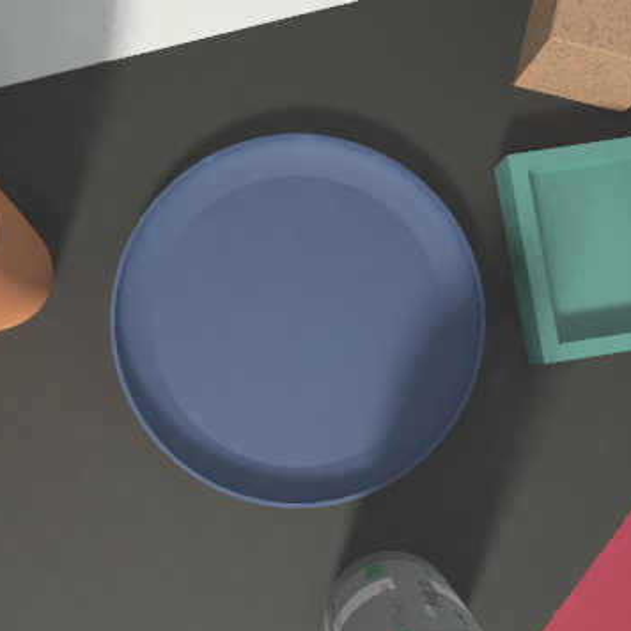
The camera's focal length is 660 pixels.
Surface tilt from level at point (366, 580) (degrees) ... 90
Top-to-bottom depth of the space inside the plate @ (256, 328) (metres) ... 0.011
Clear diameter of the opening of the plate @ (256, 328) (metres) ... 0.173
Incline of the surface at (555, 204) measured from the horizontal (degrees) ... 0
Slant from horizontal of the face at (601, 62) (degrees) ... 90
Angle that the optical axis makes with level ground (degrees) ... 85
